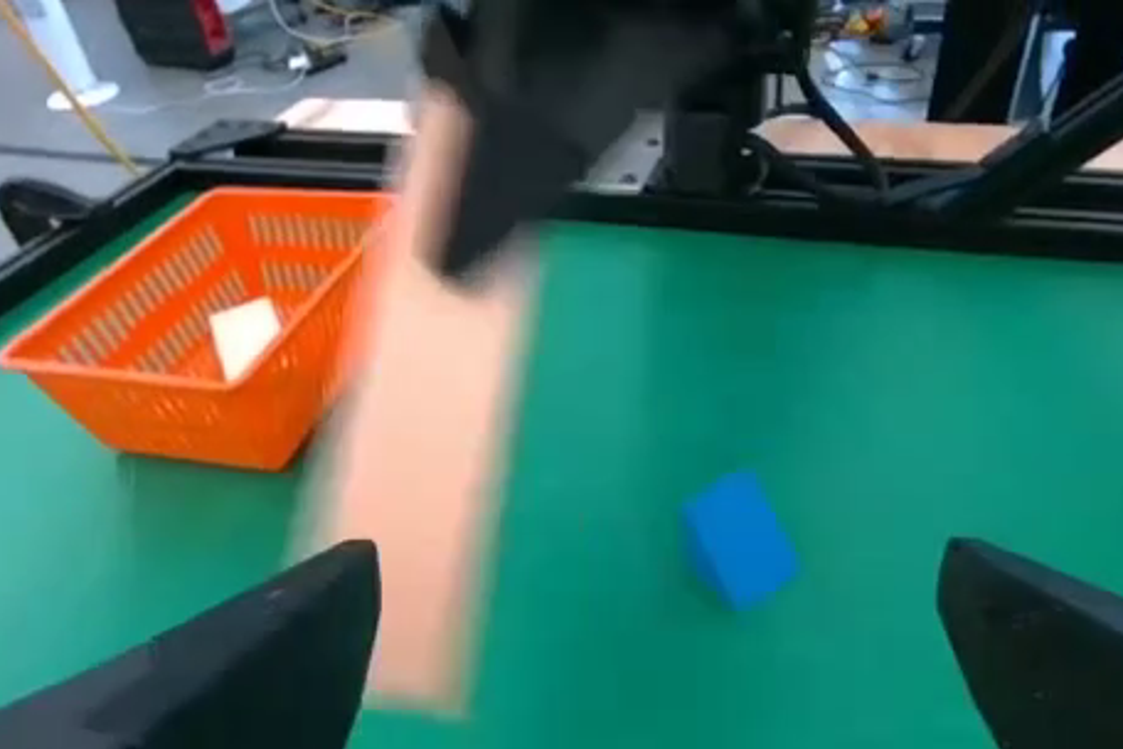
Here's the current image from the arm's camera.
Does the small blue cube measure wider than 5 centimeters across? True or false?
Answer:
False
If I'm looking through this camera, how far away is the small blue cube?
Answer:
26.2 centimeters
